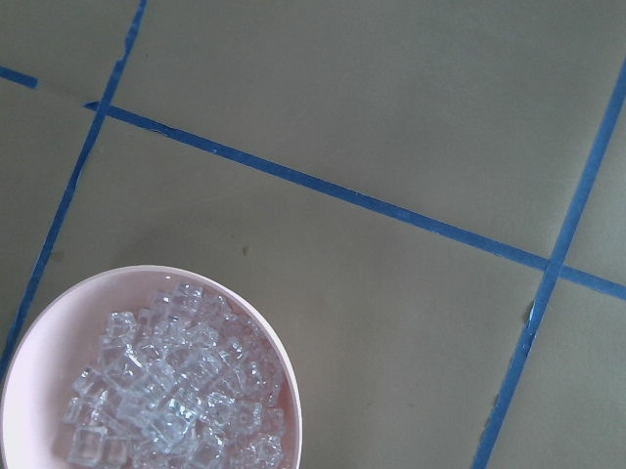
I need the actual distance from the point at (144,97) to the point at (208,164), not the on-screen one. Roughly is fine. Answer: around 9 cm
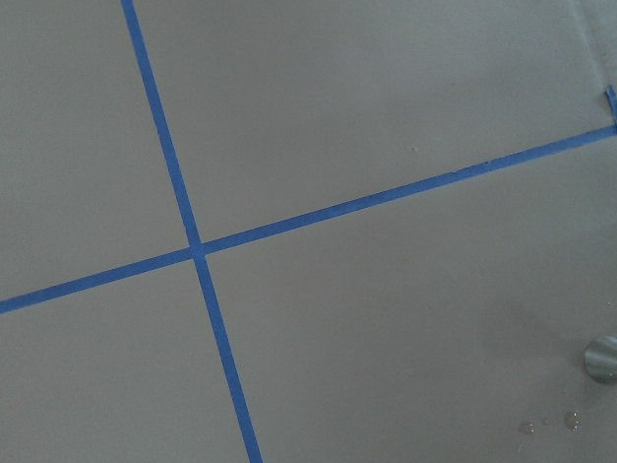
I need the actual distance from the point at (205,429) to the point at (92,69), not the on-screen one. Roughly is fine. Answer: around 32 cm
